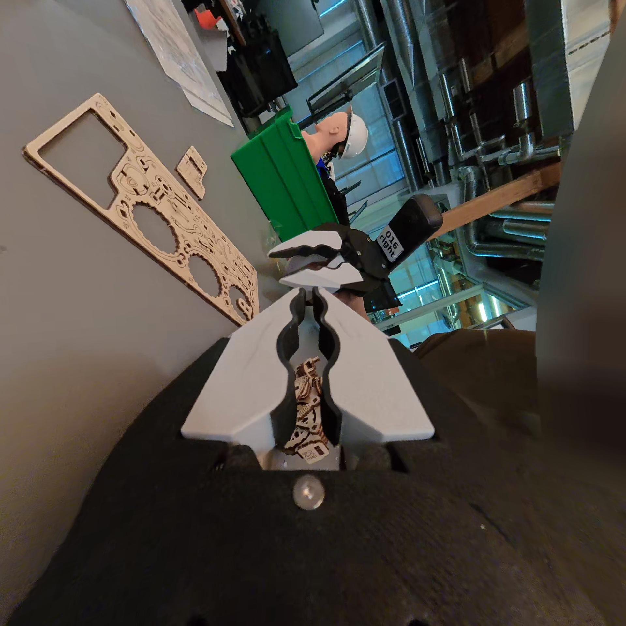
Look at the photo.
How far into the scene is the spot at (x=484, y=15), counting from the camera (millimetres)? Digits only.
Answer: 2997
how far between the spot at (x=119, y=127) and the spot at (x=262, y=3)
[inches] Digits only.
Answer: 253.2
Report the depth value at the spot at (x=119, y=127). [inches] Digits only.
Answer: 6.3
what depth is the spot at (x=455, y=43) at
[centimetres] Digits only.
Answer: 345.6
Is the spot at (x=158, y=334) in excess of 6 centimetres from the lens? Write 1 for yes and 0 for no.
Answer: 1
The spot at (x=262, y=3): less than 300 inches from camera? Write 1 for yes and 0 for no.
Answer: 1
